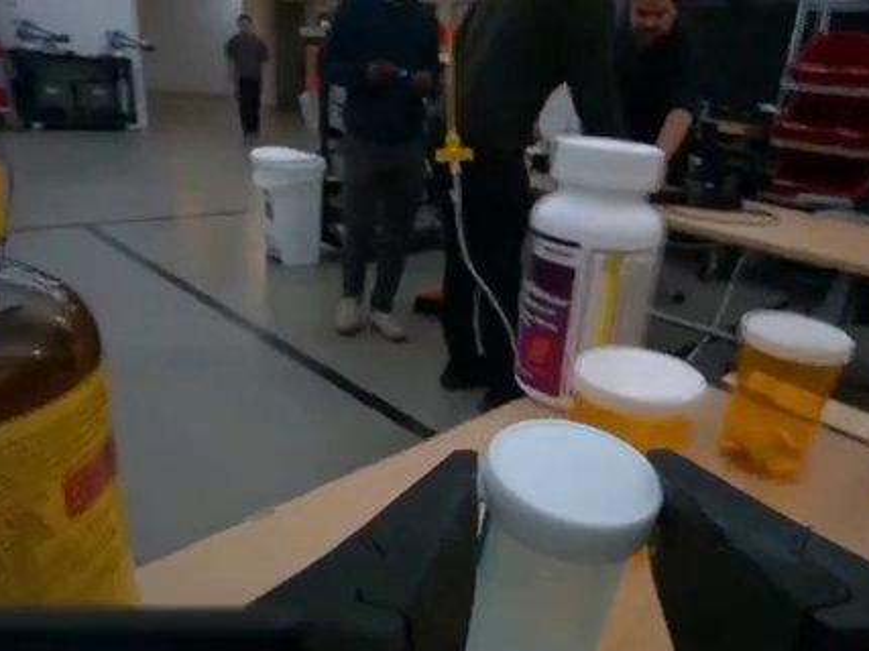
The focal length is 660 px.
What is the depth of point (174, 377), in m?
2.434
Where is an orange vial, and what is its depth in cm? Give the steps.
Position in the image: (794, 357)
Endpoints: (751, 473), (803, 317)
Size in pixels = √((803 - 751)² + (473 - 317)²) = 164 px
Real size ≈ 7.5 cm
Distance from the camera = focal length × real size / size in pixels = 660 × 7.5 / 164 = 30.2 cm
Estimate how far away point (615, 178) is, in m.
0.300
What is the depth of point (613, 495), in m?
0.094
